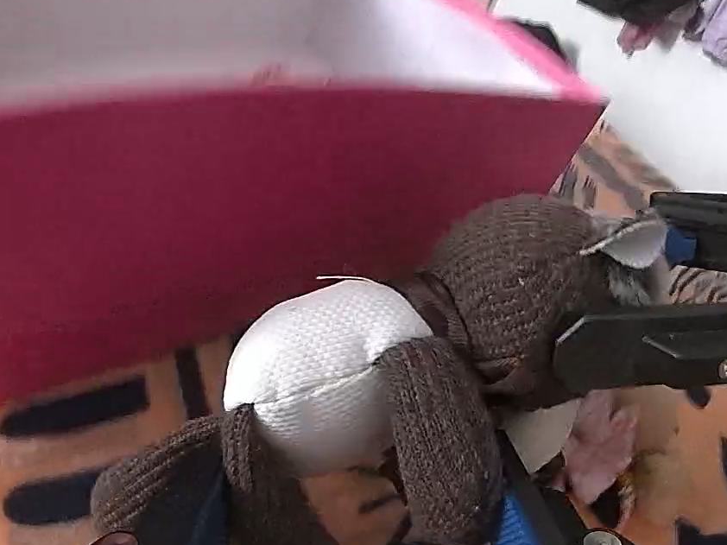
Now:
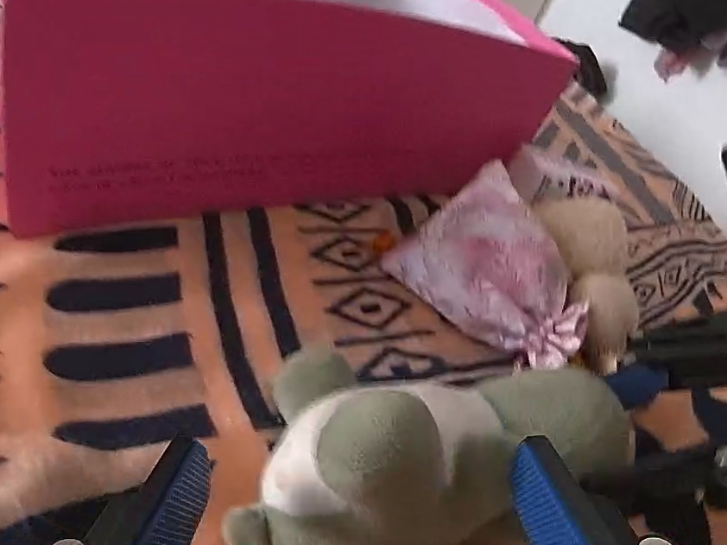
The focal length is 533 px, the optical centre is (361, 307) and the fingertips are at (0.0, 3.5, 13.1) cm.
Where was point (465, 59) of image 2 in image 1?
[487, 124]
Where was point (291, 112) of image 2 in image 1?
[270, 227]
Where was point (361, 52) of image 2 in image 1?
[360, 142]
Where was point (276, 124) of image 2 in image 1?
[252, 243]
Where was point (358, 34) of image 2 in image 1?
[356, 120]
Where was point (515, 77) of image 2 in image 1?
[539, 132]
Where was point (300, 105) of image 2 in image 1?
[281, 217]
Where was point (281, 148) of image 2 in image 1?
[261, 266]
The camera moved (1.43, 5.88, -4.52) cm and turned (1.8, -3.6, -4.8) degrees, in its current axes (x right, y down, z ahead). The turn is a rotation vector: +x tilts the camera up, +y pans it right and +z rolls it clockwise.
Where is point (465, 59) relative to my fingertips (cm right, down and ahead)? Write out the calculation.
Match in image 1: (487, 124)
Lens distortion: too large to triangulate
Depth by eye ~ 22.9 cm
Right of the camera ~ 4.9 cm
Down from the camera ~ -11.7 cm
Offset = (right, down, depth) - fingertips = (4.9, -11.7, 22.9) - (0.0, 3.5, 13.1) = (4.9, -15.2, 9.8) cm
If I closed now, would that point be between the fingertips? no
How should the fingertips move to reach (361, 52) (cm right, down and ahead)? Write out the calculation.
Match in image 1: (360, 142)
Lens distortion: too large to triangulate
Depth by eye ~ 19.9 cm
Right of the camera ~ 0.0 cm
Down from the camera ~ -10.4 cm
Offset = (right, down, depth) - fingertips = (0.0, -10.4, 19.9) - (0.0, 3.5, 13.1) = (0.0, -13.9, 6.8) cm
If I closed now, would that point be between the fingertips? no
